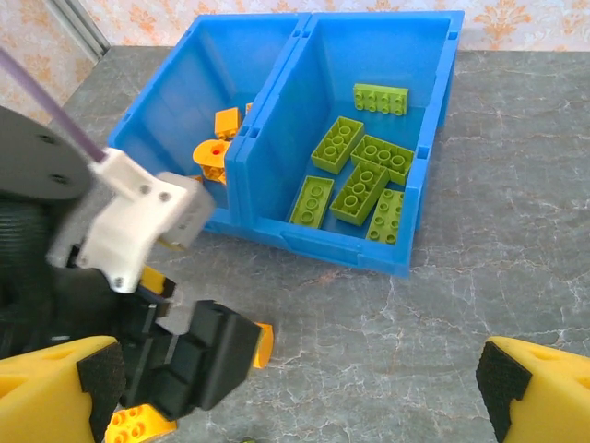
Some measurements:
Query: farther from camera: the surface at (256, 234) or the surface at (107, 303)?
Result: The surface at (256, 234).
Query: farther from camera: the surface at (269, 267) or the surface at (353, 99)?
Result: The surface at (353, 99).
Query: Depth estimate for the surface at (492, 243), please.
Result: 331 mm.
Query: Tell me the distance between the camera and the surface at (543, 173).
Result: 353 mm.
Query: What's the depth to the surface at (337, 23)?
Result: 371 mm.
